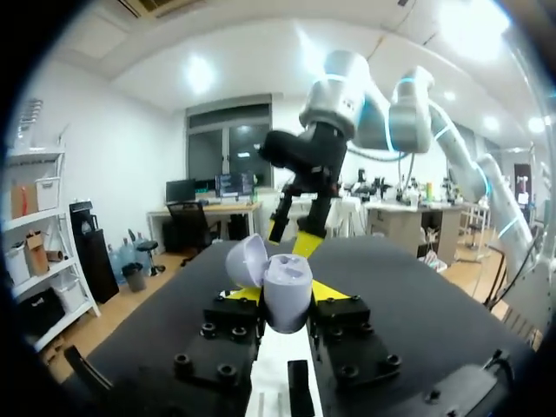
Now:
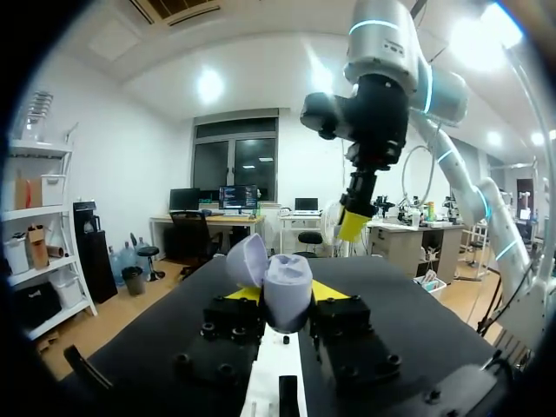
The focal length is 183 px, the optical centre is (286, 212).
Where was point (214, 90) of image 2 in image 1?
[204, 81]
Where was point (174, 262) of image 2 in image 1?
[173, 255]
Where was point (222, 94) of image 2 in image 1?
[213, 83]
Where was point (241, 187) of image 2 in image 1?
[237, 174]
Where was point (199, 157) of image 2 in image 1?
[193, 147]
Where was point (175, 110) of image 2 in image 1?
[167, 102]
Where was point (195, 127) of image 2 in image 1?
[188, 117]
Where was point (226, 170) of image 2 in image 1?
[221, 158]
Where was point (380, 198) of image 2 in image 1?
[377, 180]
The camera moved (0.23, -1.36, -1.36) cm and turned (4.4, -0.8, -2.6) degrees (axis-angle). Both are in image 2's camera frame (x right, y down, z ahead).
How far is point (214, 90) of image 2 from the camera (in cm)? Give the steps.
In image 1: (204, 81)
Lens distortion: too large to triangulate
Depth by eye ~ 197.7 cm
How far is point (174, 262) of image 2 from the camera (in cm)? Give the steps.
In image 1: (173, 255)
Lens distortion: too large to triangulate
Depth by eye ~ 238.5 cm
